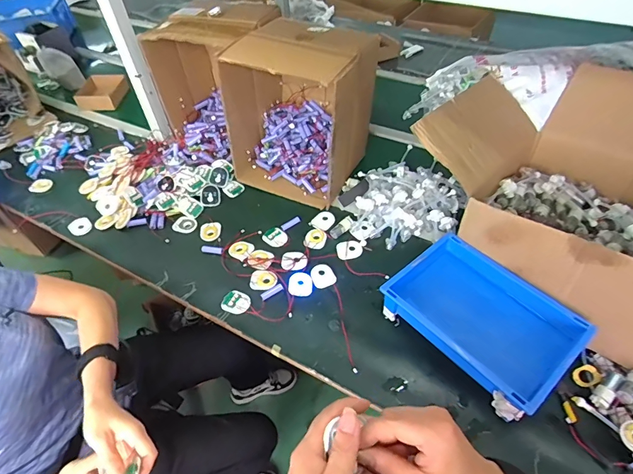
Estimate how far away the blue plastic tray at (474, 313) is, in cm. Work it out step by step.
Edge pixels: (407, 264), (563, 376)
Physical span ≈ 36.5 cm
Span in pixels = sqrt((563 - 407)^2 + (376 - 264)^2) = 192 px
Focal length ≈ 390 px
Distance from the camera = focal length * physical span / span in pixels = 390 * 36.5 / 192 = 74.1 cm
